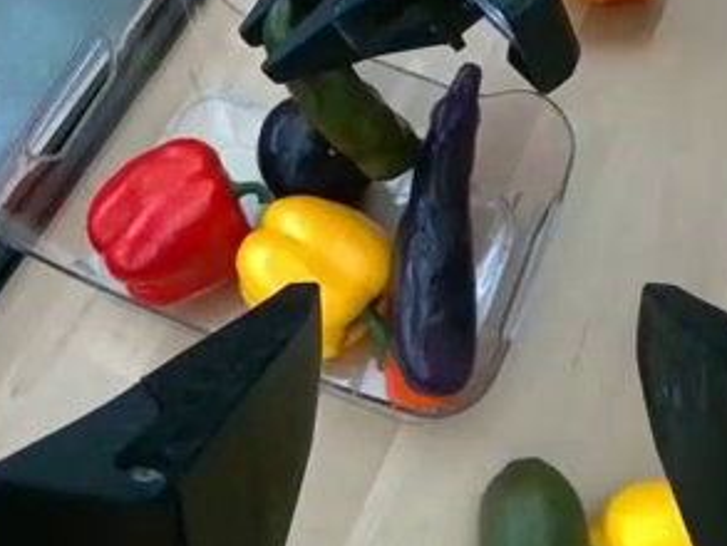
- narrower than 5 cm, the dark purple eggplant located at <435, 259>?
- yes
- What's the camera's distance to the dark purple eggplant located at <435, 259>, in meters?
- About 0.383 m.
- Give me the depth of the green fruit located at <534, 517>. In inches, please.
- Looks like 14.7 in.
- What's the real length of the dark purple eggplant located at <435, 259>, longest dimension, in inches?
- It comes to about 5.7 in.
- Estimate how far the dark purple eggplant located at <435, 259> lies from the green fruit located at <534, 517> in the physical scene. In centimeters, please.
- I'd say 12.8 cm.
